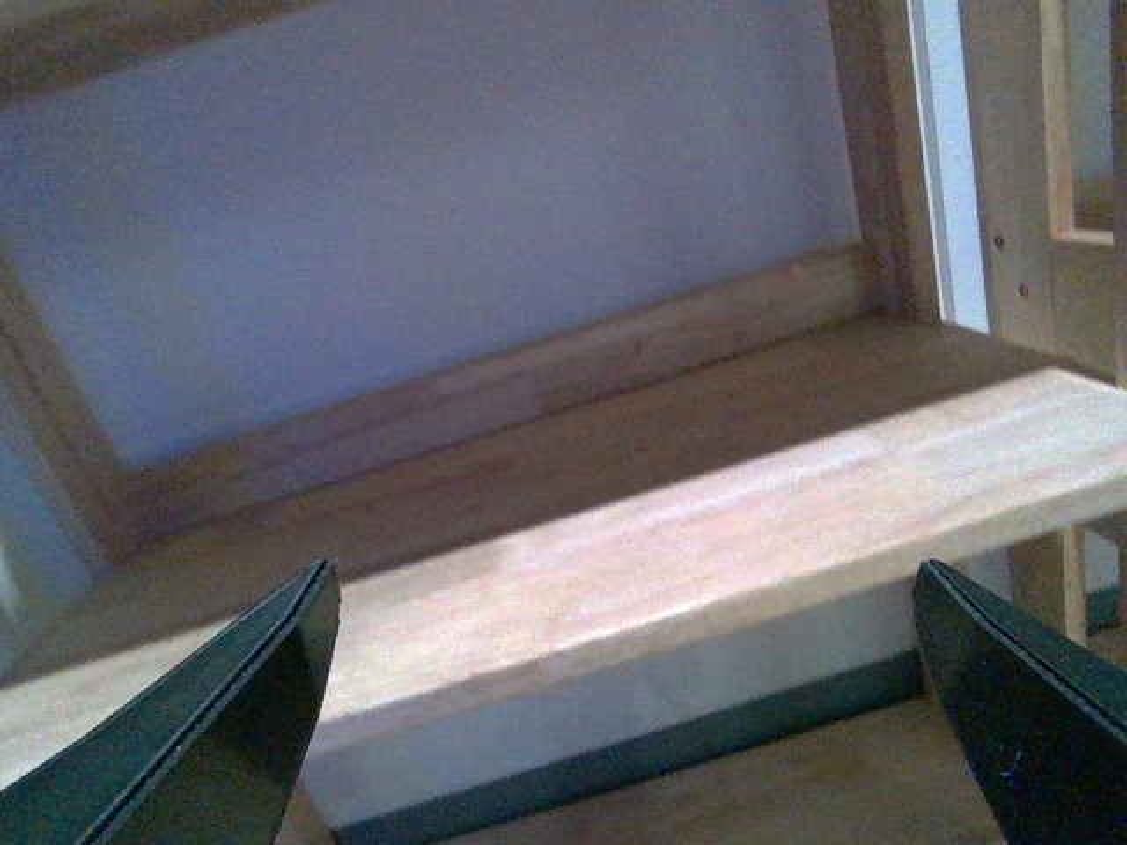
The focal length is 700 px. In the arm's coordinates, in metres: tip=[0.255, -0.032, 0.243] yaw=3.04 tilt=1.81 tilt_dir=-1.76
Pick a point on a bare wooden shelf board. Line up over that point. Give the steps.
Bare wooden shelf board: at (670, 530)
Spot straight below the gripper: below the picture
Gap right in the picture ≈ 0.015 m
Gap up in the picture ≈ 0.236 m
Picture right, in the arm's axes = (cos(yaw), sin(yaw)) = (cos(3.04), sin(3.04)) = (-0.995, 0.101)
Picture up, in the arm's axes = (-sin(yaw), cos(yaw)) = (-0.101, -0.995)
Move = gap right × picture right + gap up × picture up = 0.015 × (-0.995, 0.101) + 0.236 × (-0.101, -0.995) = (-0.039, -0.233) m
New position = tip + move = (0.255, -0.032) + (-0.039, -0.233) = (0.216, -0.265) m
Distance to move = √((-0.039)² + (-0.233)²) = 0.236 m
Lined up before the move (within 0.02 m)? 0.236 ≥ 0.02, so no
